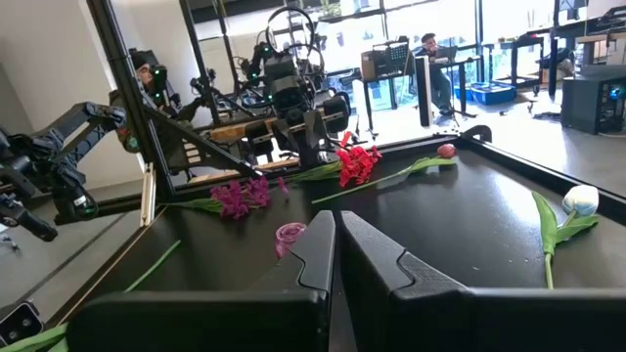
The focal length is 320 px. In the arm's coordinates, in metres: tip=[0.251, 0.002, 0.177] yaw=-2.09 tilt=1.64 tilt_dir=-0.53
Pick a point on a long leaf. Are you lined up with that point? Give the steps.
Long leaf: at (546, 214)
Where the gripper would land, going straight down: below the image
Offset right in the image ≈ 0.257 m
Offset up in the image ≈ 0.262 m
Image right, in the arm's axes = (cos(yaw), sin(yaw)) = (cos(-2.09), sin(-2.09)) = (-0.496, -0.868)
Image up, in the arm's axes = (-sin(yaw), cos(yaw)) = (0.868, -0.496)
Move = offset right × image right + offset up × image up = 0.257 × (-0.496, -0.868) + 0.262 × (0.868, -0.496) = (0.100, -0.353) m
Goal = tip + move = (0.251, 0.002) + (0.100, -0.353) = (0.351, -0.351) m
Length of the move = √(0.100² + (-0.353)²) = 0.367 m
Lined up (within 0.02 m)? 0.367 ≥ 0.02, so no
